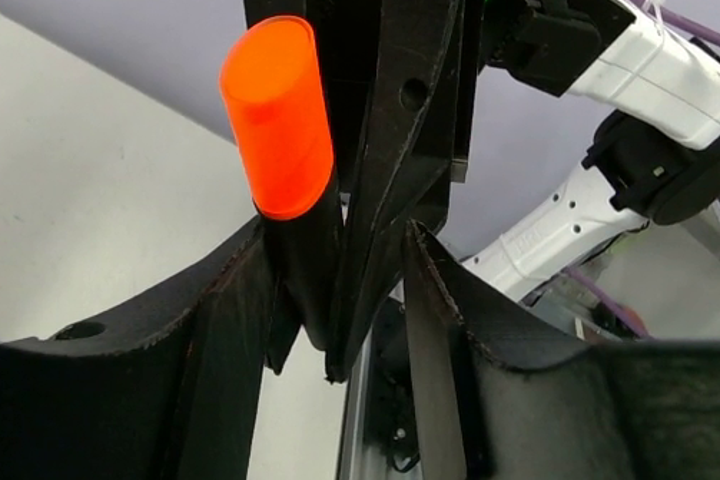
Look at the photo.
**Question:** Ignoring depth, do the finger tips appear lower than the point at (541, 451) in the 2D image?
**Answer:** No.

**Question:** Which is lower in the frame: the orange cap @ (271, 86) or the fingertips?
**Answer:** In the frame, the fingertips appear lower than the orange cap @ (271, 86).

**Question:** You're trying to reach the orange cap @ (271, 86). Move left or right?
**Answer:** I'm going with left.

